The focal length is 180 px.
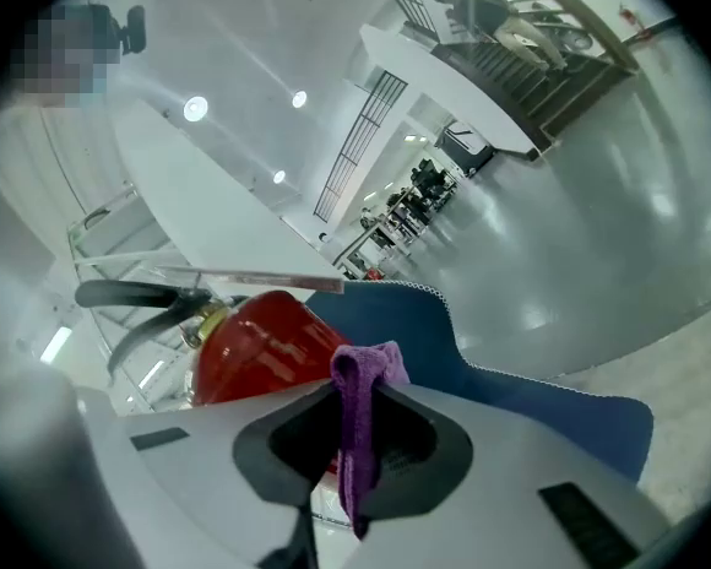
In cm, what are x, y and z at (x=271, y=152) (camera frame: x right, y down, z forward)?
(-251.2, -391.9, 461.8)

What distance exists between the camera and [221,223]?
17.21 inches

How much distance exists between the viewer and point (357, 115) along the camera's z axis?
13.485 ft

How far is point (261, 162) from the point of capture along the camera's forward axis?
4685mm

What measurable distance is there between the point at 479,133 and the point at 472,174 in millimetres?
764

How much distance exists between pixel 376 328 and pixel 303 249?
30.9cm

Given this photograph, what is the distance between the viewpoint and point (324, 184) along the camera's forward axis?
6055 millimetres

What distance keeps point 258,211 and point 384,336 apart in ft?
1.624

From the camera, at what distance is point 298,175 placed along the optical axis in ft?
20.178

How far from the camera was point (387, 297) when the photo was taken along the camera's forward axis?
0.361 meters

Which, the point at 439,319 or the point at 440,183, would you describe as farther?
the point at 440,183

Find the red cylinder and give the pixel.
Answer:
[260,346]

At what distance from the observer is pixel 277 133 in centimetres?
417.0

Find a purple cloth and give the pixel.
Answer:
[362, 424]

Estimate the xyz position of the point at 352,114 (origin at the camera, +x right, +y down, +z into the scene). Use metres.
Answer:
(-0.119, -4.751, 4.150)

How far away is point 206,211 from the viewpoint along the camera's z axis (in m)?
0.430

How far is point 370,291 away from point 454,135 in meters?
3.813

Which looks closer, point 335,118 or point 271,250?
point 271,250

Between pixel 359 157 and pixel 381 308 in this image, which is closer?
pixel 381 308
